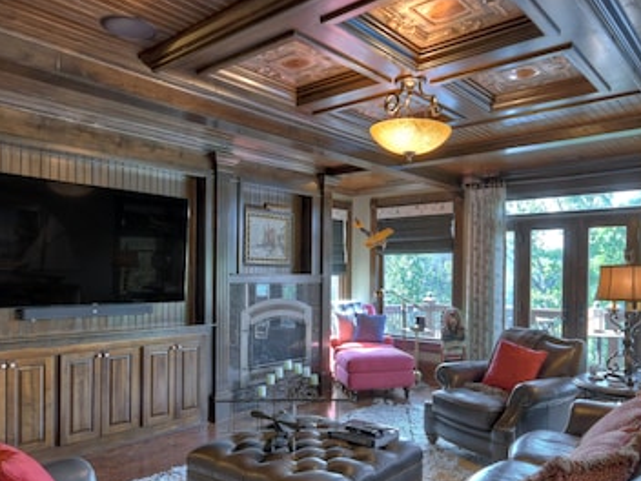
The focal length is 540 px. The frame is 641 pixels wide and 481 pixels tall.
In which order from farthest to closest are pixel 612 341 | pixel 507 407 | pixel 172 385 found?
pixel 612 341 > pixel 172 385 > pixel 507 407

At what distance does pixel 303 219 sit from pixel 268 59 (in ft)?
10.5

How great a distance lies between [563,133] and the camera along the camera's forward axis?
4539 millimetres

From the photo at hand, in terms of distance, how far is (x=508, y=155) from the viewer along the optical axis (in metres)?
5.37

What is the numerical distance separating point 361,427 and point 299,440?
1.16 feet

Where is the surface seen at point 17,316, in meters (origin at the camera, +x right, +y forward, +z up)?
(-2.21, 4.05, -0.56)

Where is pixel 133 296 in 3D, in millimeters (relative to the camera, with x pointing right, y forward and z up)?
(-1578, 4677, -480)

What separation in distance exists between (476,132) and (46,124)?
135 inches

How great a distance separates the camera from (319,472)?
8.07ft

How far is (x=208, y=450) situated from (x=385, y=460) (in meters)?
0.93

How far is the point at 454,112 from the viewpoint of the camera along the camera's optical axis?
4.04 metres

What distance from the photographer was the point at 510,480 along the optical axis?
2395 millimetres

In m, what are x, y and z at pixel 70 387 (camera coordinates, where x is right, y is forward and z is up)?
(-1.91, 4.19, -1.13)

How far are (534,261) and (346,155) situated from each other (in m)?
2.85

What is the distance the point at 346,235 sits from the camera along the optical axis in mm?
8058

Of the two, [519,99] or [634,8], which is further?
[519,99]

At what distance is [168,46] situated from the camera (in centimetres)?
303

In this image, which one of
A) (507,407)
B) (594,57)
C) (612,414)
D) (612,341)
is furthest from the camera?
(612,341)

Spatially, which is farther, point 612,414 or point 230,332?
point 230,332

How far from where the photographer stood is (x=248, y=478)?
8.32 feet

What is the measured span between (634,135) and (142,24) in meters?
3.95

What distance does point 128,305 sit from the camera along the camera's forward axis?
15.2 feet

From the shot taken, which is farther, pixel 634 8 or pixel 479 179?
pixel 479 179
